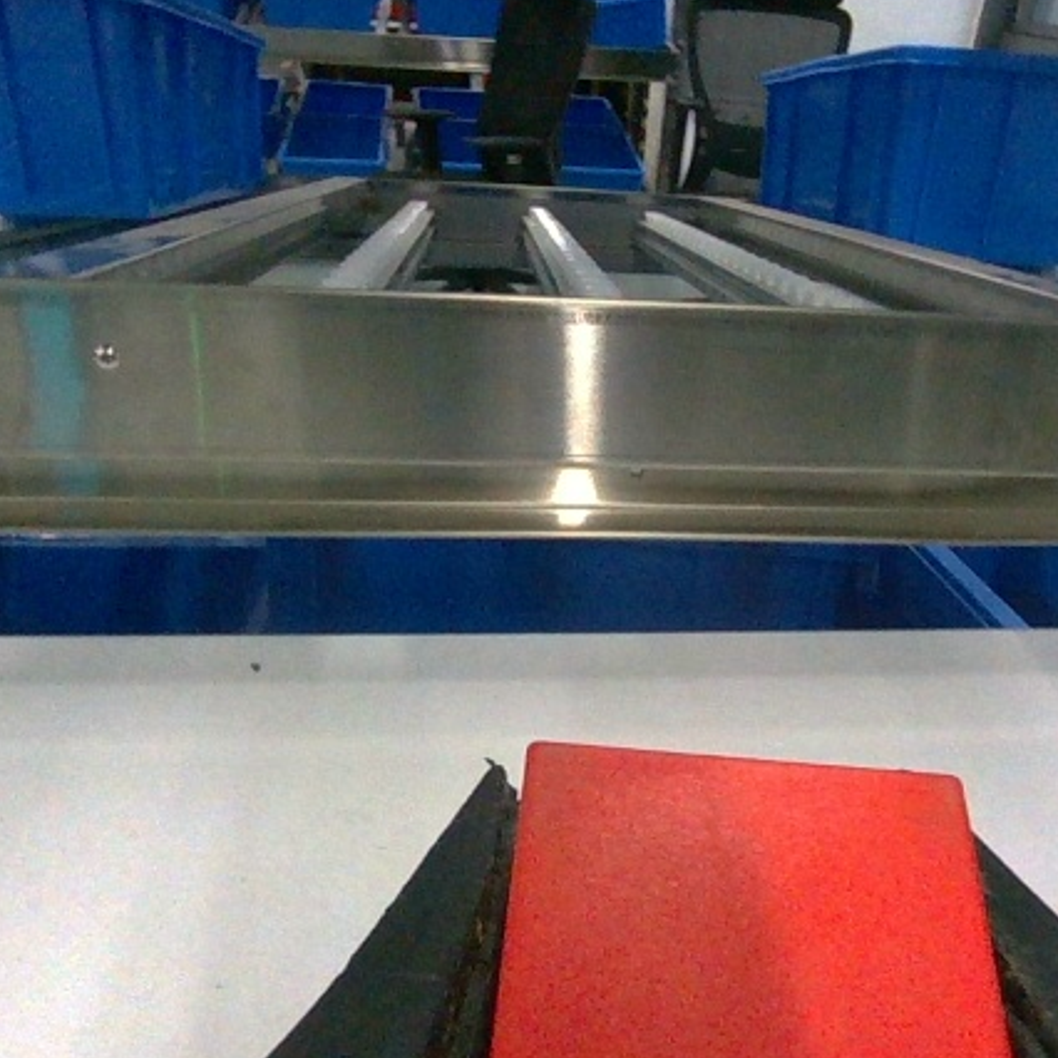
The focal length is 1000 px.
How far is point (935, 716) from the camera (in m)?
0.477
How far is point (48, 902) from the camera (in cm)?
35.0
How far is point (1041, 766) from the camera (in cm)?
45.3
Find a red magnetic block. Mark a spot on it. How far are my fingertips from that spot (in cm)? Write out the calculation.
Where the fingertips would meet: at (696, 802), depth: about 10.1 cm
Red magnetic block: at (741, 967), depth: about 7.1 cm
Ahead = object depth - fingertip depth = 7.1 - 10.1 = -3.0 cm
Right of the fingertips: about 0.1 cm
Down from the fingertips: about 0.5 cm
Straight-line distance = sqrt(ahead^2 + right^2 + down^2) = sqrt((-3.0)^2 + 0.1^2 + 0.5^2) = 3.0 cm
